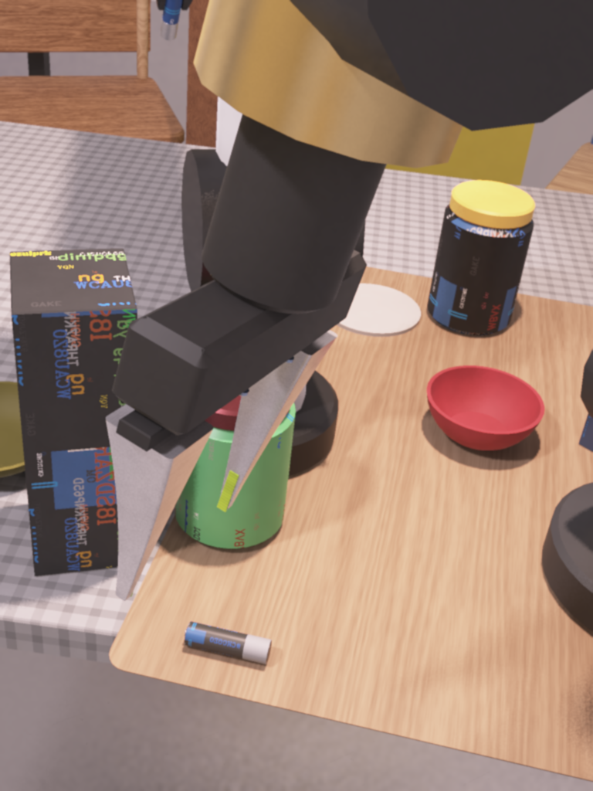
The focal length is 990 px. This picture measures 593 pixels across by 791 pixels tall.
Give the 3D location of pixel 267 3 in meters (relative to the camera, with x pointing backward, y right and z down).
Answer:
(-0.257, -0.008, -0.102)

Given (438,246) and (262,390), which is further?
(438,246)

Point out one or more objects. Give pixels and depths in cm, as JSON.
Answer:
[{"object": "coaster", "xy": [381, 312], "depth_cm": 92.7}, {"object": "battery", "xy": [171, 19], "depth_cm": 106.0}]

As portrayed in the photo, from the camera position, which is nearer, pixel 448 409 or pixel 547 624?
pixel 547 624

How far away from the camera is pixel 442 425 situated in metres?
0.75

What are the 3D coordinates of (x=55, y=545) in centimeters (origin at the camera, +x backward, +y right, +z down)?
(-61.1, -14.9, 9.3)

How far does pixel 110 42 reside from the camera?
2.41m

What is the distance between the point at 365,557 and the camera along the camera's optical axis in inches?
26.03

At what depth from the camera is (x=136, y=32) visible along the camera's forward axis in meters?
2.41

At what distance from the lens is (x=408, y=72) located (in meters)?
0.23

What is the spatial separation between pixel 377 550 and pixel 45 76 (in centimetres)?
206.9

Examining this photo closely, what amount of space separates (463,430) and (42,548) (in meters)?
0.32

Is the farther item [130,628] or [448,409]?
[448,409]

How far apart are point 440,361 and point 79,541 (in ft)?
1.27

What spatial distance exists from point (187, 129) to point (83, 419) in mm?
1414

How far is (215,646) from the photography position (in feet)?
1.89

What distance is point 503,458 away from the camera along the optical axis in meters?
0.76

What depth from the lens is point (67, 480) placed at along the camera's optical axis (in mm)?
584
